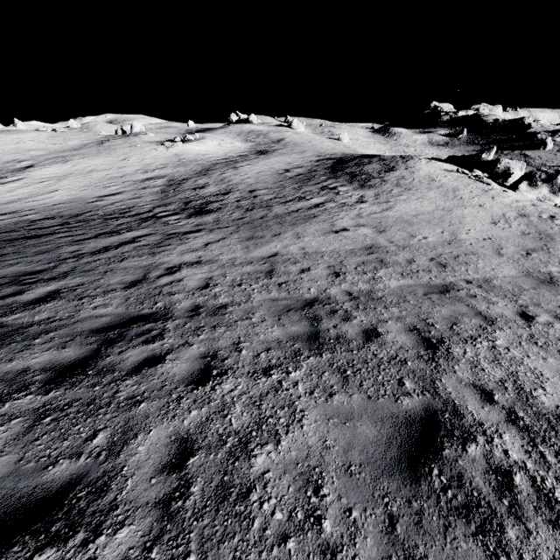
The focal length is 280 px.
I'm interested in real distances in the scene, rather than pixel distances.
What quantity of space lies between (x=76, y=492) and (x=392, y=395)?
12.4 feet

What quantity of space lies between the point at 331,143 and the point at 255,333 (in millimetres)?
56731

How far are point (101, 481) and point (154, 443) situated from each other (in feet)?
1.82

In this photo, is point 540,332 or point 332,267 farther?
point 332,267

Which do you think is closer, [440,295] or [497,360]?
[497,360]

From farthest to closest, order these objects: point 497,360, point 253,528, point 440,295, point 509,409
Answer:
point 440,295, point 497,360, point 509,409, point 253,528

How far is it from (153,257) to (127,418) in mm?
8030

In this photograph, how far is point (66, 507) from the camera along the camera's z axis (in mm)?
2496

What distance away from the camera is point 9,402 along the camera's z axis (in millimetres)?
3738

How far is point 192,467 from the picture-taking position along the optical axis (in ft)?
9.50

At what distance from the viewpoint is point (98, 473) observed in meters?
2.80

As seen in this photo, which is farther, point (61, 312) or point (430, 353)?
point (61, 312)

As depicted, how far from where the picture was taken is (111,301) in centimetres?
721

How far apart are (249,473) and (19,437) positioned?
8.93 feet

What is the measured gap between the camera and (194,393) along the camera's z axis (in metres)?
3.95

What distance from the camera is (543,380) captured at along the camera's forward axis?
4418 mm

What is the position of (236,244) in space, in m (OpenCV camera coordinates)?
(-1.87, -1.53, 12.07)

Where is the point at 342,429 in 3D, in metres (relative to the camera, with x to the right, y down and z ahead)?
(0.77, 1.83, 3.43)

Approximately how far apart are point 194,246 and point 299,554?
10.9 metres

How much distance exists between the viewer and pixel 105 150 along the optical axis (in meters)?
36.5

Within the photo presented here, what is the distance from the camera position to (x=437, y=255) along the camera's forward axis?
35.8 ft

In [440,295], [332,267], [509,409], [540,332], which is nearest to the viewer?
[509,409]

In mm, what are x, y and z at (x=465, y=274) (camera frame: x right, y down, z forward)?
(6215, -190, 9359)
